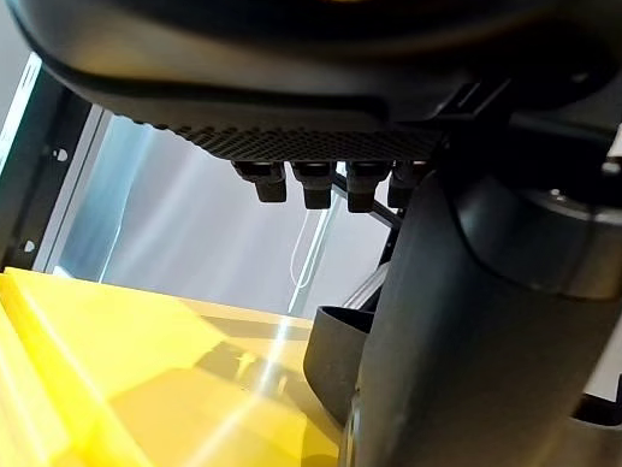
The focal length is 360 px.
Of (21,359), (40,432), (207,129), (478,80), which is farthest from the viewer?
(21,359)

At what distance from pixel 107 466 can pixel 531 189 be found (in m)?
0.130

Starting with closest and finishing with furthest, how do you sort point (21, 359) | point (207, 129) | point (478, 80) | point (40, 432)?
point (478, 80) < point (207, 129) < point (40, 432) < point (21, 359)

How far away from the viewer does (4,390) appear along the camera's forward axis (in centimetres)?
14.9

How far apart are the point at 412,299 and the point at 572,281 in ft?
0.078

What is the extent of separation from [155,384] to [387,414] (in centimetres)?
13.2

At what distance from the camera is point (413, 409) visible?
0.062m

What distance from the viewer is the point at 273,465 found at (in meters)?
0.128

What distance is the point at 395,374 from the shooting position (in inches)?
2.55

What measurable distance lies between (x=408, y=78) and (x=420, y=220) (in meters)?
0.023

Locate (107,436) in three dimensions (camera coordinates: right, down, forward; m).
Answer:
(-0.062, 0.062, 0.119)

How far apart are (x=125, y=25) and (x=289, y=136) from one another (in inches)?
1.25

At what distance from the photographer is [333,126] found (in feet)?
0.197

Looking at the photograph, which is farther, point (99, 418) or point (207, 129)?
point (99, 418)

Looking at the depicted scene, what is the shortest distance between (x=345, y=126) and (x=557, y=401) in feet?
0.179

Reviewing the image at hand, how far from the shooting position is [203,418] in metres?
0.147

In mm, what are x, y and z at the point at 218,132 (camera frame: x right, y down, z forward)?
(-18, -20, 73)

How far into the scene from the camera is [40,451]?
0.373 feet

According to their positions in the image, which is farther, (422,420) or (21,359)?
(21,359)

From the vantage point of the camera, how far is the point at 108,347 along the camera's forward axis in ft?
0.626

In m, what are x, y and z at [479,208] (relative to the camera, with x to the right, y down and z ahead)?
(0.024, -0.004, 0.050)

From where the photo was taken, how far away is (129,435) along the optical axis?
0.386 ft

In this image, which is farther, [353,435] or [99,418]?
[99,418]
